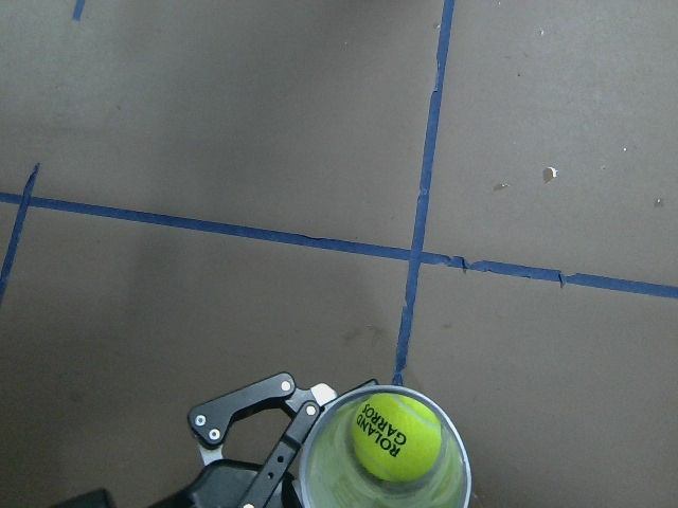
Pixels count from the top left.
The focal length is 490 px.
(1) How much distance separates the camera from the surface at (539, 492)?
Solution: 15.6 inches
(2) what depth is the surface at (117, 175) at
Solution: 19.4 inches
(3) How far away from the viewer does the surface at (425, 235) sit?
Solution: 17.5 inches
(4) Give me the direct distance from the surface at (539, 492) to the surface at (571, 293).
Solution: 6.5 inches
